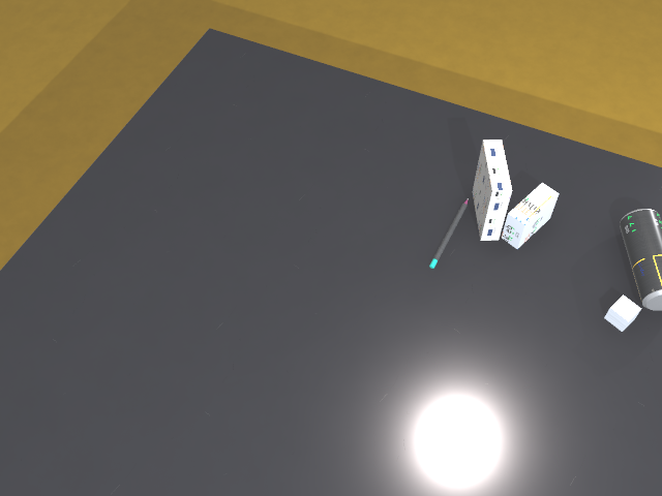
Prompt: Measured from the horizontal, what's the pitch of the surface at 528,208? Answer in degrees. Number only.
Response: 0

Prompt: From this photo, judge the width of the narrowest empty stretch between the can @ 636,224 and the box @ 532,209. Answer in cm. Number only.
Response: 9.0

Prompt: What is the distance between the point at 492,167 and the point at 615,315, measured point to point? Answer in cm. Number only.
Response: 24.7

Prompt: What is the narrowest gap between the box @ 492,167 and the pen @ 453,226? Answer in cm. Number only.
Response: 0.8

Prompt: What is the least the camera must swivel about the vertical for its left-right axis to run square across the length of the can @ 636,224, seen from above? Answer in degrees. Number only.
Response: 2

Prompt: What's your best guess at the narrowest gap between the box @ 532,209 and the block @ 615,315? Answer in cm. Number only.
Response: 14.7

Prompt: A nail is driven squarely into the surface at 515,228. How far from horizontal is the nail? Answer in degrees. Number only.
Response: 0

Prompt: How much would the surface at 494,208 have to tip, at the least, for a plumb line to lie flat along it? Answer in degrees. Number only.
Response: 0

